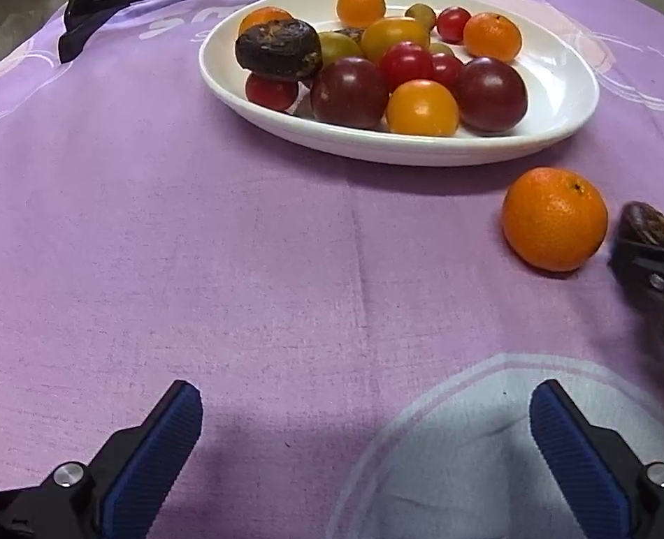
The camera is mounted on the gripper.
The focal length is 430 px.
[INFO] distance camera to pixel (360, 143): 17.1 cm.
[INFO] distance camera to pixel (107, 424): 13.3 cm.
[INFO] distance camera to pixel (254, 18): 24.4 cm.
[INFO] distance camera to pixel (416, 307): 15.9 cm.
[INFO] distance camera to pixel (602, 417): 12.8 cm.
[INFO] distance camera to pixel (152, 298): 16.4 cm.
